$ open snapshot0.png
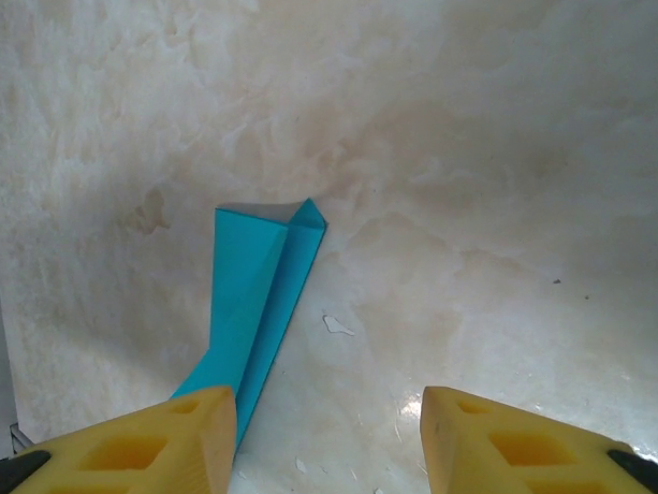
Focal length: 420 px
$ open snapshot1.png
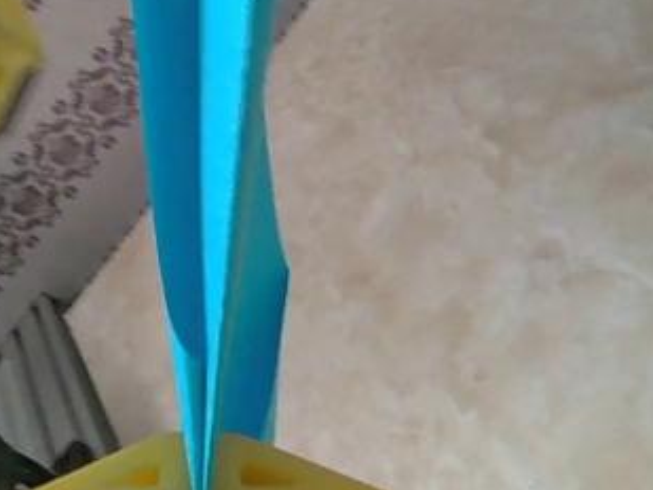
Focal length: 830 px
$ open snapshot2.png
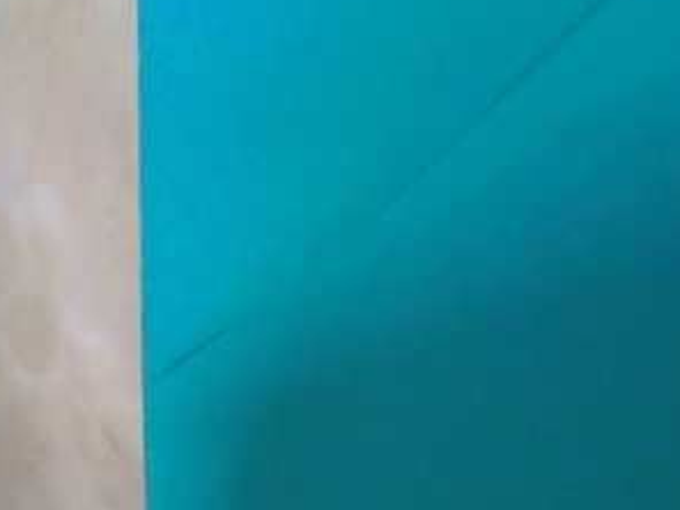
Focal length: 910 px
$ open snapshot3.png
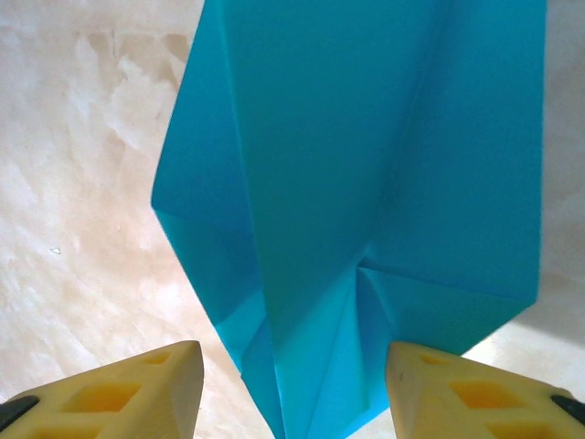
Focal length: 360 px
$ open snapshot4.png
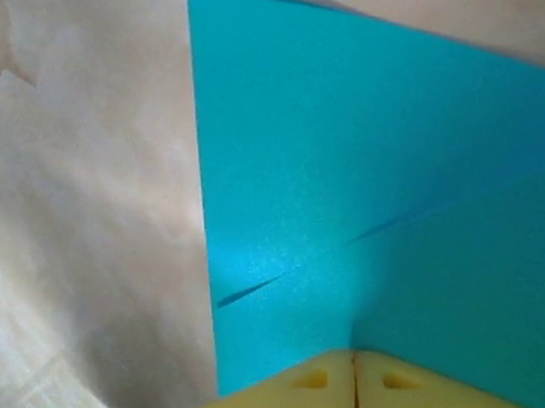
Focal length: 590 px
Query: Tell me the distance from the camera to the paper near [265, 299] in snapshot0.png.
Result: The paper near [265, 299] in snapshot0.png sits 7.9 inches from the camera.
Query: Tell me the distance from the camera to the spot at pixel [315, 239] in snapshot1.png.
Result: The camera depth at the spot at pixel [315, 239] in snapshot1.png is 21.4 inches.
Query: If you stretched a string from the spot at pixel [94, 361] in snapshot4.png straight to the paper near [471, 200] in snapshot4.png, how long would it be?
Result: In the real scene, the spot at pixel [94, 361] in snapshot4.png and the paper near [471, 200] in snapshot4.png are separated by 6.3 inches, point to point.
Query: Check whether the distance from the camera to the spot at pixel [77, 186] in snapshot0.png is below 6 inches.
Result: No.
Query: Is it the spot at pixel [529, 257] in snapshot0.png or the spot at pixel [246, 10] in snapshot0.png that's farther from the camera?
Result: Between the spot at pixel [246, 10] in snapshot0.png and the spot at pixel [529, 257] in snapshot0.png, the one that lies farther from the camera is the spot at pixel [246, 10] in snapshot0.png.
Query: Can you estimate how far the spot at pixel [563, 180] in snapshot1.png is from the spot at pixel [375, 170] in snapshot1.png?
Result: The real-world distance between the spot at pixel [375, 170] in snapshot1.png and the spot at pixel [563, 180] in snapshot1.png is approximately 5.3 inches.
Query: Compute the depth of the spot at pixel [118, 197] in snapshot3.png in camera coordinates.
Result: The photo places the spot at pixel [118, 197] in snapshot3.png at a depth of 5.9 inches.
